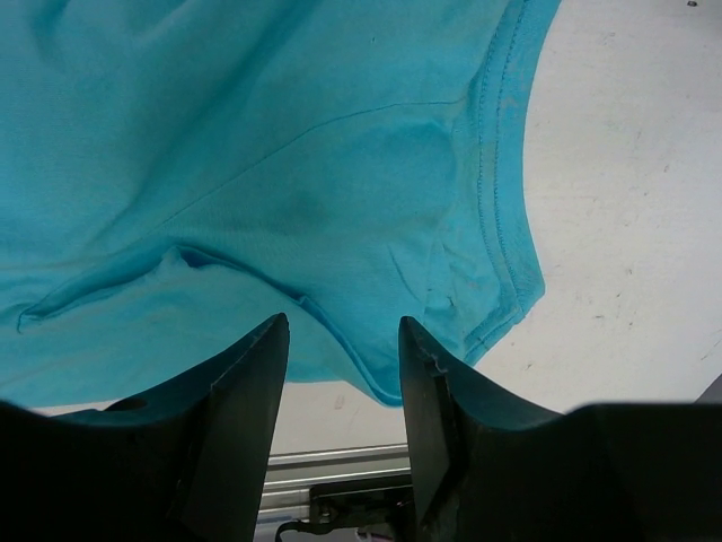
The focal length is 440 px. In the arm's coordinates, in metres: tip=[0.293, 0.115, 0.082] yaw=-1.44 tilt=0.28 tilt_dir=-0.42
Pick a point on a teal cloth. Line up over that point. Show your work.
Teal cloth: at (221, 164)
Spot straight below the gripper: (329, 246)
Error right in the image ≈ -0.039 m
Error up in the image ≈ 0.038 m
Image right, in the arm's axes = (cos(yaw), sin(yaw)) = (cos(-1.44), sin(-1.44)) = (0.130, -0.991)
Image up, in the arm's axes = (-sin(yaw), cos(yaw)) = (0.991, 0.130)
Move = error right * image right + error up * image up = -0.039 * (0.130, -0.991) + 0.038 * (0.991, 0.130) = (0.033, 0.044) m
Target = tip + move = (0.293, 0.115) + (0.033, 0.044) = (0.326, 0.159) m
Length of the move = sqrt(0.033^2 + 0.044^2) = 0.055 m
Lined up to begin with (within 0.02 m)? 0.055 >= 0.02, so no
